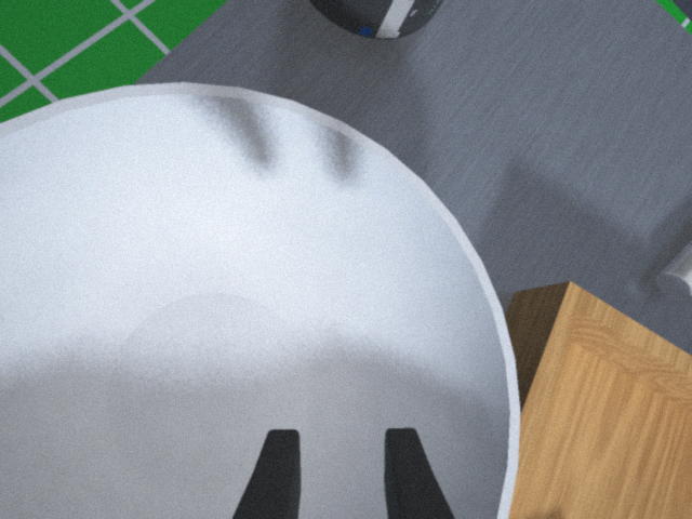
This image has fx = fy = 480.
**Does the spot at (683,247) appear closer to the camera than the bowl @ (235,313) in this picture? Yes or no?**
no

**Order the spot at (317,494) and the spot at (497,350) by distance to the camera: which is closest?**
the spot at (497,350)

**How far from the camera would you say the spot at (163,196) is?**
about 14.3 cm

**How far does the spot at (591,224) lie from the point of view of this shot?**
about 20.7 cm

